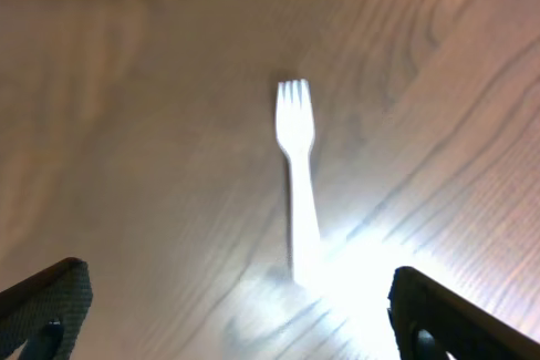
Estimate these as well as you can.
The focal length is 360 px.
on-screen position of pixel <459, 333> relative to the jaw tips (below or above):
below
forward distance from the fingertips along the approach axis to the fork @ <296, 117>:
0.186 m
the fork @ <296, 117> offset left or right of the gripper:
right by 0.043 m
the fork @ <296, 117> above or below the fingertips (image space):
above
